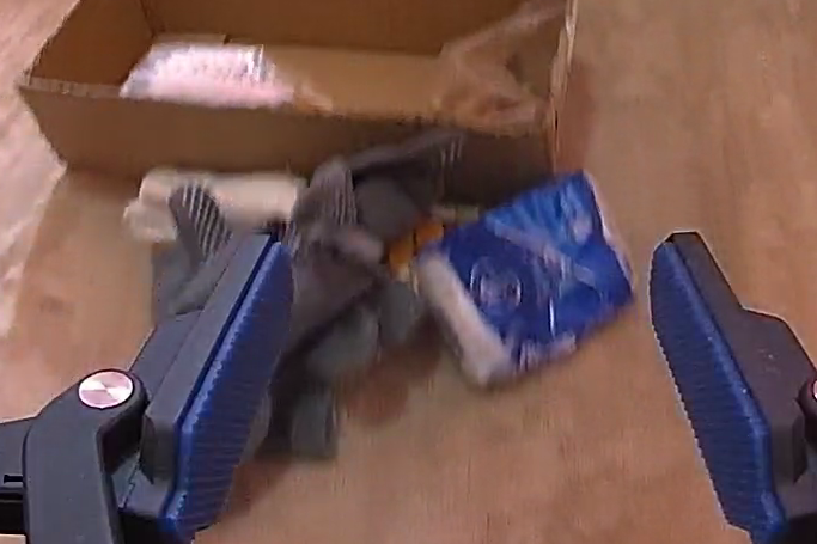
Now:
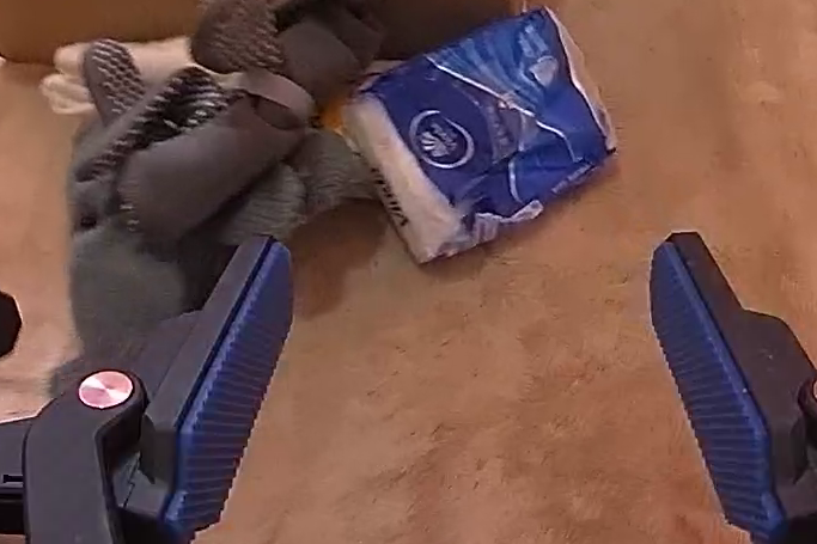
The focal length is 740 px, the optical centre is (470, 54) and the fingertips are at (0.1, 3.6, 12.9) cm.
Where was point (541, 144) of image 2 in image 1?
[576, 289]
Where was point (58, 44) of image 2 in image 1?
[134, 172]
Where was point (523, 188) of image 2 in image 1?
[560, 324]
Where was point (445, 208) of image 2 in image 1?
[496, 343]
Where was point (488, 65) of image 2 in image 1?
[534, 222]
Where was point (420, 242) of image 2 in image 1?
[474, 369]
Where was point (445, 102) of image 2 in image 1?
[499, 255]
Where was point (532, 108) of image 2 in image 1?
[569, 259]
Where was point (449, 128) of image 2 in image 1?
[501, 277]
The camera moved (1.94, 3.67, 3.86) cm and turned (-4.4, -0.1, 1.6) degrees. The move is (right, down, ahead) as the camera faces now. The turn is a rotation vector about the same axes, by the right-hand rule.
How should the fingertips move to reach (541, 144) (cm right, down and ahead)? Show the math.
Same point in image 1: (576, 289)
Lens distortion: too large to triangulate
Depth ≈ 22.7 cm
Right of the camera = (x - centre x) * depth / focal length = (541 - 470) * 22.7 / 740 = 2.2 cm
Down from the camera = (y - centre y) * depth / focal length = (144 - 54) * 22.7 / 740 = 2.8 cm
From the fingertips = (right, down, depth) - fingertips = (2.2, 2.8, 22.7) - (0.1, 3.6, 12.9) = (2.1, -0.8, 9.8) cm
Is that point where the fingertips would close? no
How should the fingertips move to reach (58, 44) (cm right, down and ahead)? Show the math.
Same point in image 1: (134, 172)
Lens distortion: too large to triangulate
Depth ≈ 29.1 cm
Right of the camera ≈ -18.2 cm
Down from the camera ≈ -0.4 cm
From the fingertips = (right, down, depth) - fingertips = (-18.2, -0.4, 29.1) - (0.1, 3.6, 12.9) = (-18.3, -4.0, 16.2) cm
Is that point where the fingertips would close? no
